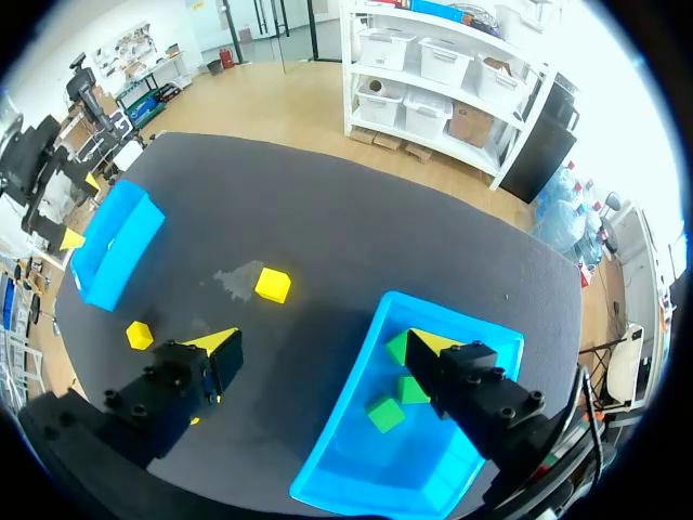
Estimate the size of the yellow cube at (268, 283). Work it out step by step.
Physical span ≈ 3.7 cm
Opposite edges: (257, 280), (287, 290)
Span in pixels = sqrt((287 - 257)^2 + (290 - 280)^2) = 32 px
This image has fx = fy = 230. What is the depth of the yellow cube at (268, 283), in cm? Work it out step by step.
Depth = focal length * physical span / span in pixels = 230 * 3.7 / 32 = 26.6 cm
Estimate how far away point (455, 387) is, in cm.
6.1
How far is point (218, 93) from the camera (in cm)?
211.1
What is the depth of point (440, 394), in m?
0.069
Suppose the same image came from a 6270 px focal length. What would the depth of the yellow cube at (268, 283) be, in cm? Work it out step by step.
Depth = focal length * physical span / span in pixels = 6270 * 3.7 / 32 = 725.0 cm
